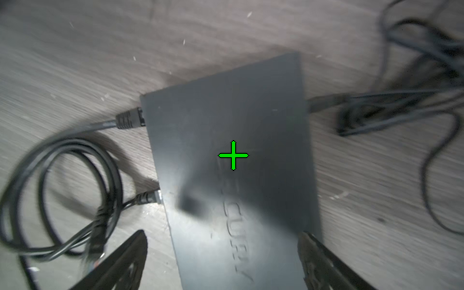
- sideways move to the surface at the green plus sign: 8 mm to the right
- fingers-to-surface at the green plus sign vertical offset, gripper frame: 38 mm up
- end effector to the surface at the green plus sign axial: 24 mm
